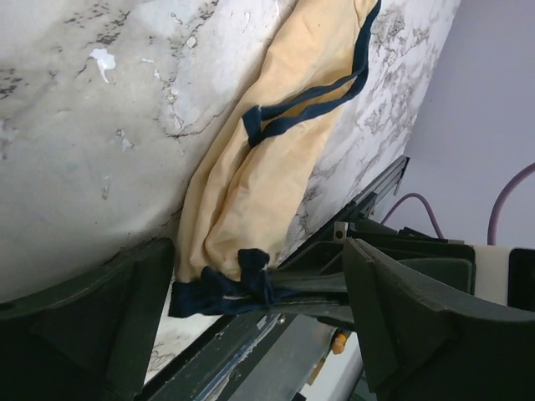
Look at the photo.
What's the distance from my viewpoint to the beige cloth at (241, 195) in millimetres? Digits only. 151
